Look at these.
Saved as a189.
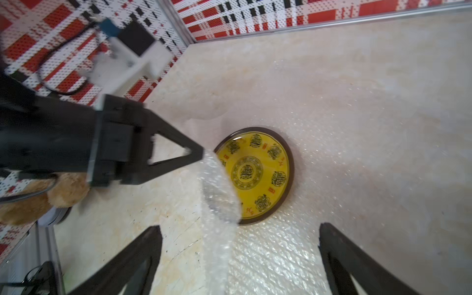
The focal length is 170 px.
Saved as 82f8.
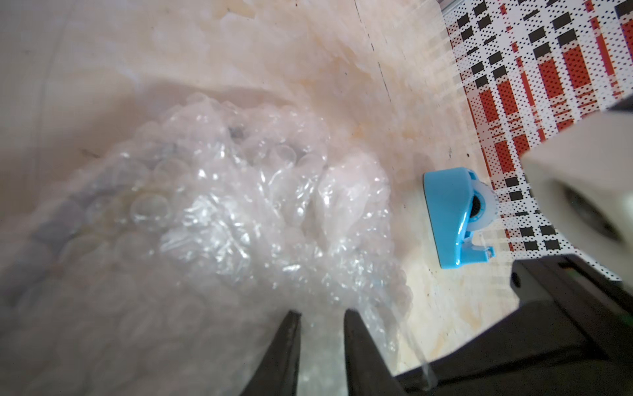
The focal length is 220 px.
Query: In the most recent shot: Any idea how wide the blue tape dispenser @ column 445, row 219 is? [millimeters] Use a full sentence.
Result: The breadth of the blue tape dispenser @ column 445, row 219 is about 79 mm.
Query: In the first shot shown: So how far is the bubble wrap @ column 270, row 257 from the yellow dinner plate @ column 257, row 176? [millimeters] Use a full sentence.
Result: The 3D distance between the bubble wrap @ column 270, row 257 and the yellow dinner plate @ column 257, row 176 comes to 103 mm.
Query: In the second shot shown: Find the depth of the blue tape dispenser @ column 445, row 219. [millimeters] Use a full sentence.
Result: As far as I can tell, the blue tape dispenser @ column 445, row 219 is 232 mm from the camera.
